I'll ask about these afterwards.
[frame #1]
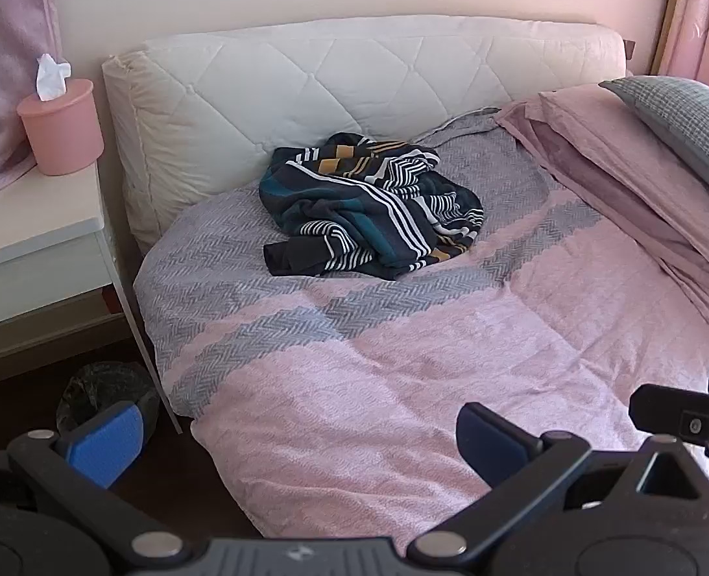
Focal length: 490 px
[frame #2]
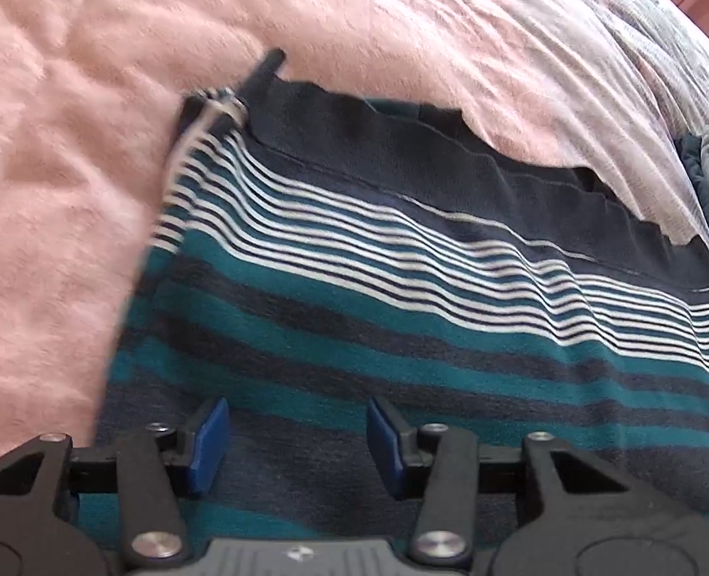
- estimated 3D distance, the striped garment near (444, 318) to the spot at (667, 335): 18.8 cm.
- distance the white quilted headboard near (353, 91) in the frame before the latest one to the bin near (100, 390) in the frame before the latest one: 89.1 cm.
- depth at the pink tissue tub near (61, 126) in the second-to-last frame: 64.1 cm.
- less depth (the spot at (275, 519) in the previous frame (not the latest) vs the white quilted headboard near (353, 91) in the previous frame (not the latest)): The spot at (275, 519) in the previous frame (not the latest).
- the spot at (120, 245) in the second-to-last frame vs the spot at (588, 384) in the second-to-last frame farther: The spot at (120, 245) in the second-to-last frame.
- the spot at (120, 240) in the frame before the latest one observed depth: 94.3 cm.
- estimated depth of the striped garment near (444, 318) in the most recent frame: 22.2 cm.
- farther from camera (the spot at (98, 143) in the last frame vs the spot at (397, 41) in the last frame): The spot at (397, 41) in the last frame.
